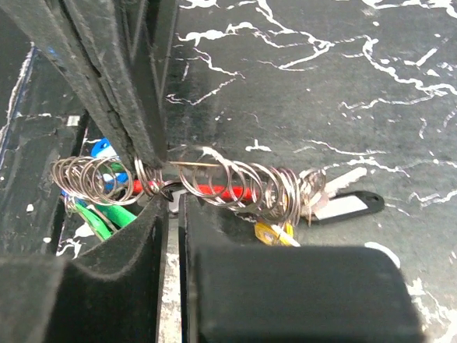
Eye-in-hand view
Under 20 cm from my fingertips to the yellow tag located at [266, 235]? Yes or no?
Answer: Yes.
